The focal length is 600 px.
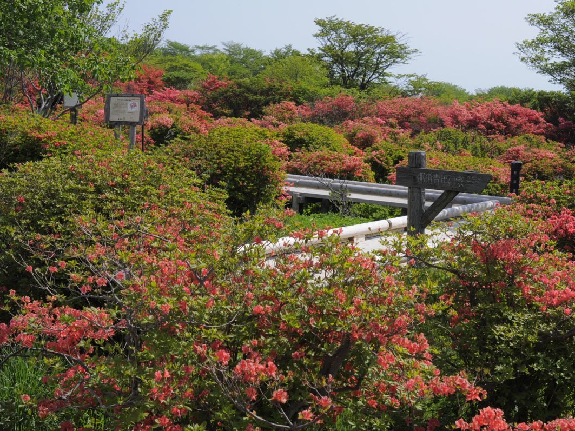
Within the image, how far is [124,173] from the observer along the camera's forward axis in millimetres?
6499

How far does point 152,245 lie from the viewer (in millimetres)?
4185

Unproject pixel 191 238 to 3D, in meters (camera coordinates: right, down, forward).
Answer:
(-0.74, 0.18, 4.62)

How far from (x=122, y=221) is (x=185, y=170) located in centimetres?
316

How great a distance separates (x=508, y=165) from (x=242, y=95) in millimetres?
15831

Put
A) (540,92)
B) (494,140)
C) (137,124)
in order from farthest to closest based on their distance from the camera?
(540,92) > (494,140) > (137,124)

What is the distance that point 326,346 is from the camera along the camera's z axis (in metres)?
2.98

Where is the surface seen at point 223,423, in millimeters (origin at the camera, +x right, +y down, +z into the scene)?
(-322, 1043, 3004)

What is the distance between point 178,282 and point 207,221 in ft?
7.97

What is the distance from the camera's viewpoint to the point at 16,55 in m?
12.6

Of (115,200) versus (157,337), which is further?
(115,200)

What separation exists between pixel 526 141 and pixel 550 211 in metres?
16.2

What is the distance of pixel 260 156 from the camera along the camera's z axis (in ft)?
37.2

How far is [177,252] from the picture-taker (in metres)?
3.62

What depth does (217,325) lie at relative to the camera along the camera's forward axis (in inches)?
117

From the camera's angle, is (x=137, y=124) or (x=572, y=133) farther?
(x=572, y=133)

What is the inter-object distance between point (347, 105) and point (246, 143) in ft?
57.1

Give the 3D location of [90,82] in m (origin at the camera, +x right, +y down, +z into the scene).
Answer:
(-7.66, -5.16, 23.31)

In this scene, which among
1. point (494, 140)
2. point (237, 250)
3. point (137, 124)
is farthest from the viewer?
point (494, 140)

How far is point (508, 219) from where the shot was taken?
439 cm

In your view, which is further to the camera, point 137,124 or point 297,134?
point 297,134

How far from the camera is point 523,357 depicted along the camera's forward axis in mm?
3708

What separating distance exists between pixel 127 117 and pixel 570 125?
21.8m
